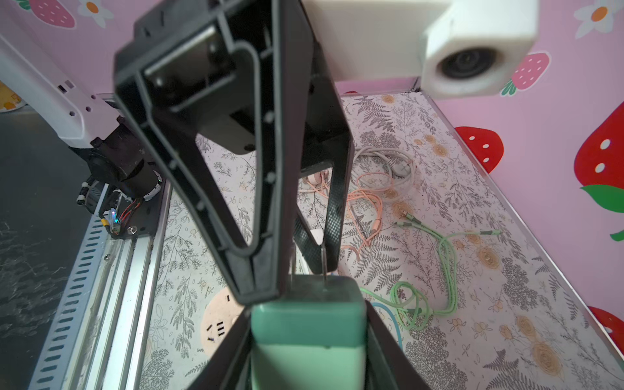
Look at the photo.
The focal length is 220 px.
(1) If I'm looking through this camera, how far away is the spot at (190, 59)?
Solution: around 0.065 m
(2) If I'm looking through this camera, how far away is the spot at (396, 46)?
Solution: around 0.091 m
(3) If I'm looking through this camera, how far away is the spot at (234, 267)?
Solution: around 0.067 m
